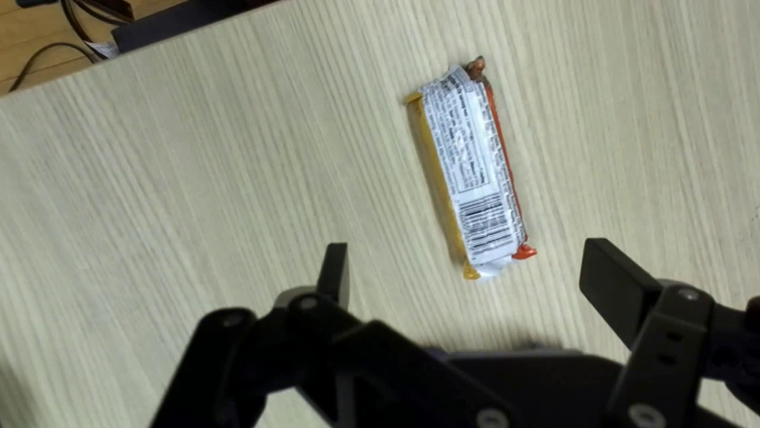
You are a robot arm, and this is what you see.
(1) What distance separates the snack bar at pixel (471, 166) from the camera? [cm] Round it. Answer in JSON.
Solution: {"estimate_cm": 24}
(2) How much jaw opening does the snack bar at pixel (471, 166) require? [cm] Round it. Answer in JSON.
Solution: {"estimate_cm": 4}
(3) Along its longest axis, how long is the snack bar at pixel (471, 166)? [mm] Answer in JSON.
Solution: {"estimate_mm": 119}
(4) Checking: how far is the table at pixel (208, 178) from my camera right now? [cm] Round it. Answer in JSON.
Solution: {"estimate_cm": 25}
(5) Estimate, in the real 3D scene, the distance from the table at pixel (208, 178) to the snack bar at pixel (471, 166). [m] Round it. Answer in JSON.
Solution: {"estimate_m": 0.15}
